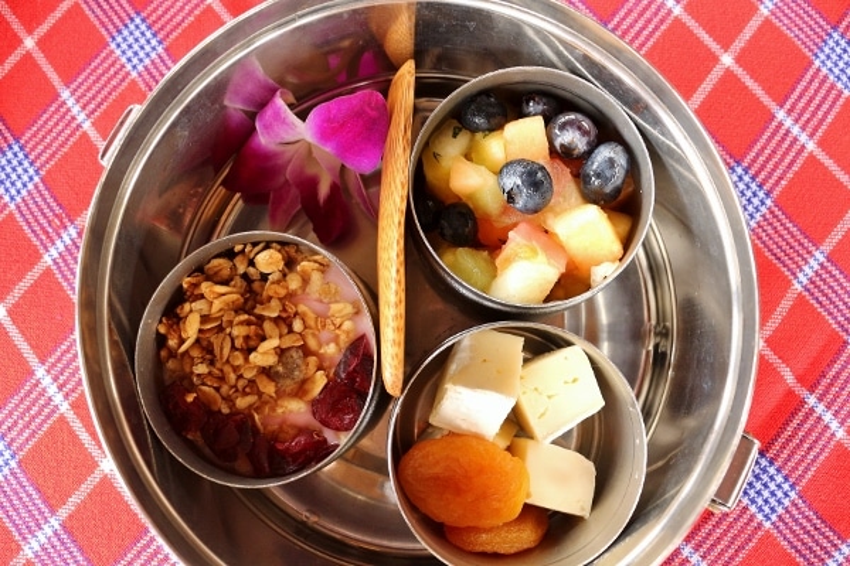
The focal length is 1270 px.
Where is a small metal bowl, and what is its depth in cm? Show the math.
Location: (156, 367)
Edges: (142, 401), (371, 310)
Size in the image = √((371 − 142)² + (401 − 310)²) = 246 px
True size ≈ 7.5 cm
Distance from the camera = focal length × true size ÷ size in the image = 1270 × 7.5 ÷ 246 = 38.7 cm
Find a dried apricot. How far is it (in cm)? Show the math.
Location: (463, 480)
Edges: (398, 467), (527, 494)
Size in the image = √((527 − 398)² + (494 − 467)²) = 132 px
True size ≈ 3.9 cm
Distance from the camera = focal length × true size ÷ size in the image = 1270 × 3.9 ÷ 132 = 37.5 cm
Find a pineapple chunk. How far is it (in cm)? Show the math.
Location: (444, 157)
Edges: (435, 195), (452, 119)
Size in the image = √((452 − 435)² + (195 − 119)²) = 78 px
True size ≈ 2.5 cm
Distance from the camera = focal length × true size ÷ size in the image = 1270 × 2.5 ÷ 78 = 40.7 cm
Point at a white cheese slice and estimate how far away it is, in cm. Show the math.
Location: (479, 384)
Edges: (455, 432), (505, 333)
Size in the image = √((505 − 455)² + (432 − 333)²) = 111 px
True size ≈ 3.4 cm
Distance from the camera = focal length × true size ÷ size in the image = 1270 × 3.4 ÷ 111 = 38.9 cm
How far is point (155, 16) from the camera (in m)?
0.425
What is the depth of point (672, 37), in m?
0.429
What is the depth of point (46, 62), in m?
0.426
